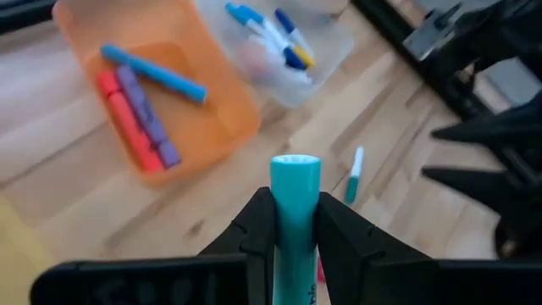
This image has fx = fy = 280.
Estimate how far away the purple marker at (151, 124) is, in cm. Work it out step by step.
Physical size ≈ 12.1 cm
Opposite edges: (120, 66), (173, 165)
Apparent size = √((173 - 120)² + (165 - 66)²) = 112 px
Depth = focal length × physical size / apparent size = 280 × 12.1 / 112 = 30.2 cm
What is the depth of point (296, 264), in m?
0.09
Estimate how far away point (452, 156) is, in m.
0.47
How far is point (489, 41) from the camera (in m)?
0.41
